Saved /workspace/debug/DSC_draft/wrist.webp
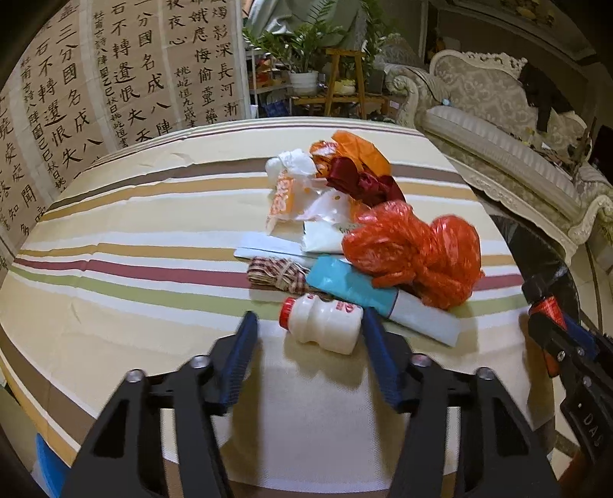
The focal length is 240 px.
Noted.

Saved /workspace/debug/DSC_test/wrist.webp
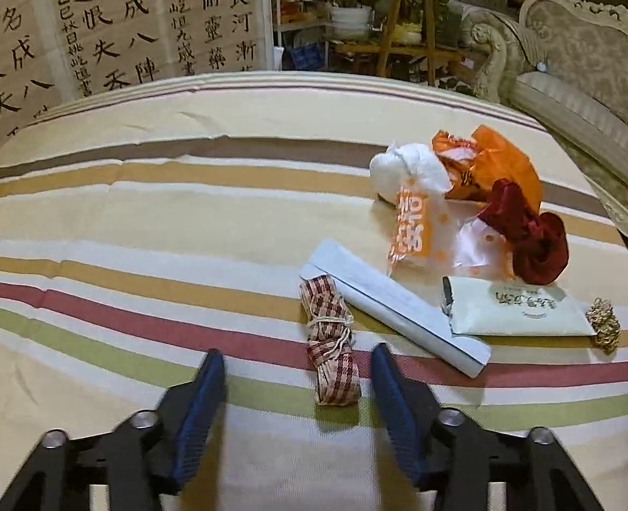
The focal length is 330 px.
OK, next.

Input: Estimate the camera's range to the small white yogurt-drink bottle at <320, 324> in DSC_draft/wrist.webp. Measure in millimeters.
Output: 107
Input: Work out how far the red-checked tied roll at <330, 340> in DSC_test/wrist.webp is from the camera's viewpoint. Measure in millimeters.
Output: 123
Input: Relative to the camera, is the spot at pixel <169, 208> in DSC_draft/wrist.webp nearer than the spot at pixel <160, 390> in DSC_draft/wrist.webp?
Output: No
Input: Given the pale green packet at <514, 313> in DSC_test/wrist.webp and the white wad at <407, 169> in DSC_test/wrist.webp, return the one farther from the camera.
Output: white wad
